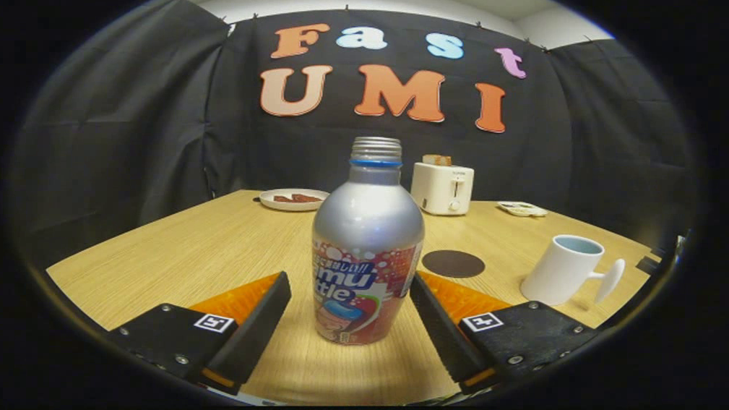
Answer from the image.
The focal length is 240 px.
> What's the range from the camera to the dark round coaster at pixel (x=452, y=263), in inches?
I'd say 11.7 in.
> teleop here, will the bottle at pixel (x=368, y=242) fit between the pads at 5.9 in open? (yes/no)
Yes.
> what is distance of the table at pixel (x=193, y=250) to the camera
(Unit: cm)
30.5 cm from the camera.
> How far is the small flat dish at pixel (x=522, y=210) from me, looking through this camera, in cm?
It's about 54.2 cm away.
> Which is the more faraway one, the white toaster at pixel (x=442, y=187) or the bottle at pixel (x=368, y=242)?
The white toaster is further away.
